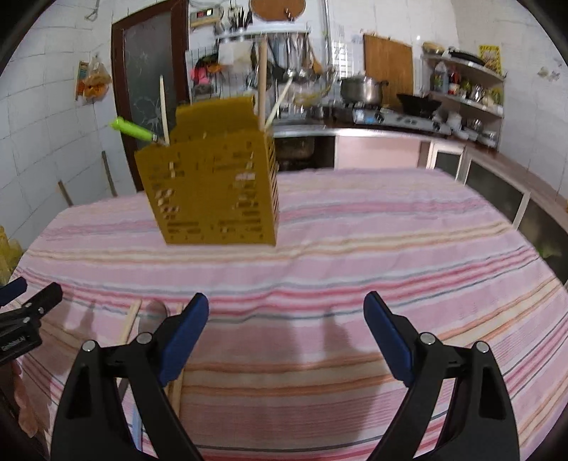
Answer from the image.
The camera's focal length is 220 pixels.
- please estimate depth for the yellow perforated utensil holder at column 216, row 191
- 21.9 cm
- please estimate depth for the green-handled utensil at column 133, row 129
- 21.9 cm
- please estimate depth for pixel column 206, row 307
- 10.7 cm
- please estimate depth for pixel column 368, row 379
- 12.1 cm
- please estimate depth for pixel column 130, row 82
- 101.1 cm
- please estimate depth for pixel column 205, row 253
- 24.7 cm
